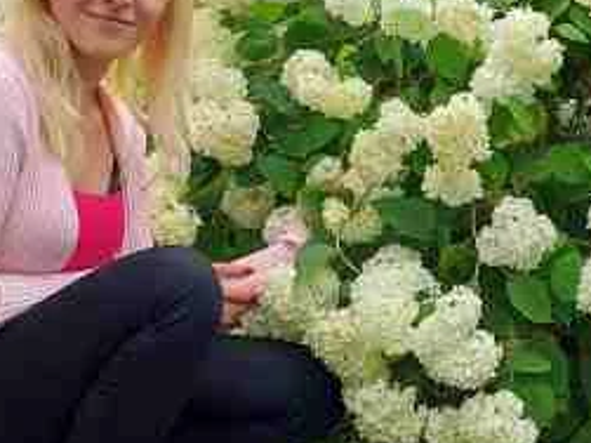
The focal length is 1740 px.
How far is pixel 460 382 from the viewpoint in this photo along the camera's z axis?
2419mm

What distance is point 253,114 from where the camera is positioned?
2651 millimetres

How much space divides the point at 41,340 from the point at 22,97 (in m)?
0.32

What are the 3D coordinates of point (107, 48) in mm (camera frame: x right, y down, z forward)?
(-255, -240, 2488)

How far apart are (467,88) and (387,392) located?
453 mm

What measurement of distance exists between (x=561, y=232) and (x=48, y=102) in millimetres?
747

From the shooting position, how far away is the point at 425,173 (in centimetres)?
251

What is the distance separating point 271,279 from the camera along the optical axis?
2.58 meters

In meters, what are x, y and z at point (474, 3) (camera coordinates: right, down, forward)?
(0.25, -0.31, 2.47)

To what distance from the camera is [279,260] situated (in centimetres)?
264

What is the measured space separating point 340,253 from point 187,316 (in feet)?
0.91

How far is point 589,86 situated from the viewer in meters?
2.65

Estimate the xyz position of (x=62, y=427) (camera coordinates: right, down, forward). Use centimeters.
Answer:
(-31, 28, 248)

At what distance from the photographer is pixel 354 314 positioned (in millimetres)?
2464

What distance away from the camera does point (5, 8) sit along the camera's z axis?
246 cm

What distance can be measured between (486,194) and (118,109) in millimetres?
540

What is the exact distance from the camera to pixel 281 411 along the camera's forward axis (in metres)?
2.60

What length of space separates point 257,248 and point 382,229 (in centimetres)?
38
